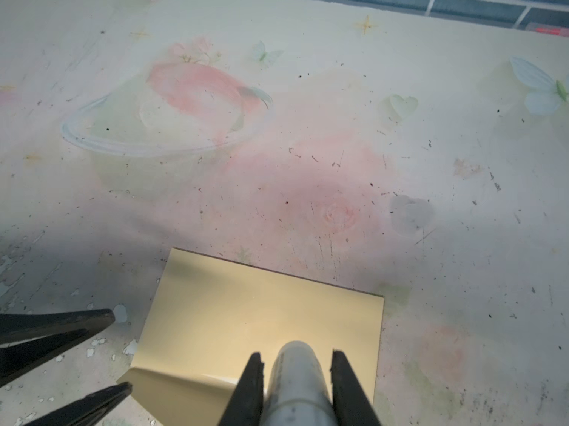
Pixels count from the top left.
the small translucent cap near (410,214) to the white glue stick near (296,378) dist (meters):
0.234
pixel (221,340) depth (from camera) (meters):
0.241
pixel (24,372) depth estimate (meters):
0.157
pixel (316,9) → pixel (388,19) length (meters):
0.105
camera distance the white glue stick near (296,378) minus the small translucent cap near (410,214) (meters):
-0.188
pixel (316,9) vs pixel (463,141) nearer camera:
pixel (463,141)
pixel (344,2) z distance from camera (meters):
0.396
